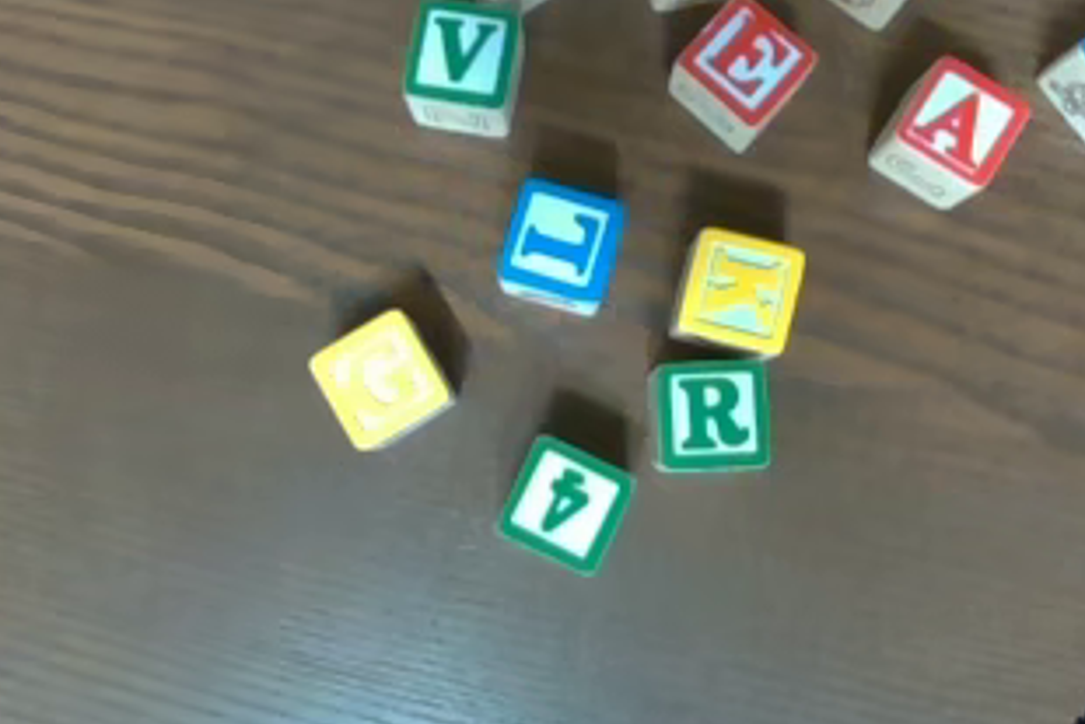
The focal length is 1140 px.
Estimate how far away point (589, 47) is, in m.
0.36
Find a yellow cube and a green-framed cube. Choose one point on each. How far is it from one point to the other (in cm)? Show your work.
Yellow cube: at (383, 386), depth ≈ 31.9 cm
Green-framed cube: at (470, 36), depth ≈ 32.7 cm
Gap in the image plane ≈ 10.3 cm
Depth gap = 32.7 - 31.9 = 0.8 cm
Straight-line distance = sqrt(gap in the image plane^2 + depth gap^2) = sqrt(10.3^2 + 0.8^2) = 10.3 cm
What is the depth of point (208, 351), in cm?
35.2
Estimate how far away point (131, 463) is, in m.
0.35
